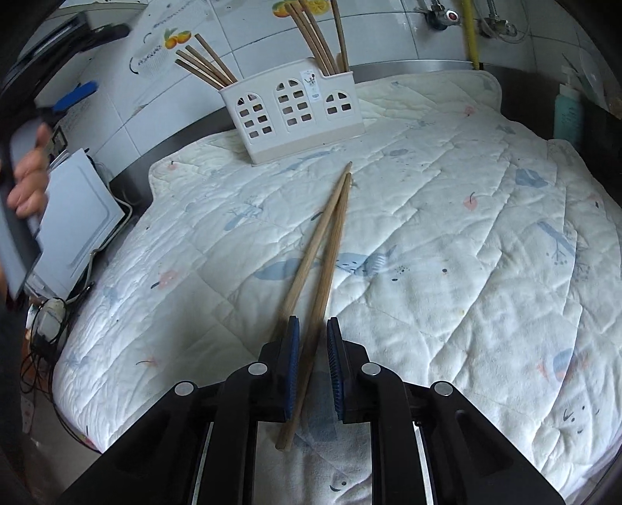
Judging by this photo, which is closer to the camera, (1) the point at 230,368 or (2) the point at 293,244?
(1) the point at 230,368

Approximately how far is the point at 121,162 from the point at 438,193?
71.7 centimetres

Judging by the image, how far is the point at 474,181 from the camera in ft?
0.578

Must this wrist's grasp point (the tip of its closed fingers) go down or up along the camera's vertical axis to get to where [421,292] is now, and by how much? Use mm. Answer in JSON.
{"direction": "up", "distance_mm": 20}

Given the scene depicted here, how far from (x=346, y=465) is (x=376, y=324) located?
75mm

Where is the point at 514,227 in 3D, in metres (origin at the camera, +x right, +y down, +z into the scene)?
(0.152, -0.027, 0.128)

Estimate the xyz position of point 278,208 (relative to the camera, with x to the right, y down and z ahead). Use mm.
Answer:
(-31, -56, 236)

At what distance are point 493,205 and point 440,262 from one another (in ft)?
0.277

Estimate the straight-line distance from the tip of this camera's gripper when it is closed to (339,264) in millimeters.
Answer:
51

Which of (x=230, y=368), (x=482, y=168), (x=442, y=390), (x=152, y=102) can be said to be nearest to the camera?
(x=442, y=390)

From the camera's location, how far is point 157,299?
0.197 m

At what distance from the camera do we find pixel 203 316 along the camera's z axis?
0.538 ft

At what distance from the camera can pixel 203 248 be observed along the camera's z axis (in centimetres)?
23.0

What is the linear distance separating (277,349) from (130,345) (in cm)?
17.5

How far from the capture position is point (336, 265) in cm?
15.9

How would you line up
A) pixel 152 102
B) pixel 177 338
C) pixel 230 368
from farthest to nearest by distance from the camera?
pixel 152 102
pixel 177 338
pixel 230 368

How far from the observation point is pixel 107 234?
1.433 ft

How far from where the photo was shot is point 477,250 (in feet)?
0.424

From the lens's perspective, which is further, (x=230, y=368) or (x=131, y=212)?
(x=131, y=212)

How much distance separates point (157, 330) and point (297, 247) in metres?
0.140

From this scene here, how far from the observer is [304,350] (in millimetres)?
122

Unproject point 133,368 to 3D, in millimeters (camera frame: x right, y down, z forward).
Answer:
(-147, 88, 146)

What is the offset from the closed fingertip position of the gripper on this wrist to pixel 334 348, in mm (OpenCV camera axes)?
(9, -3, -37)

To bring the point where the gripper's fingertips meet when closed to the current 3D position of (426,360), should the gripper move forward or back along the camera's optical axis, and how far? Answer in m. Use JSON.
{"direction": "back", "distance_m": 0.030}

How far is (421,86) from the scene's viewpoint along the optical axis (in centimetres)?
29.9

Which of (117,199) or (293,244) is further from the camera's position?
(117,199)

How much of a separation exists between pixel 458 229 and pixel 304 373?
0.139 meters
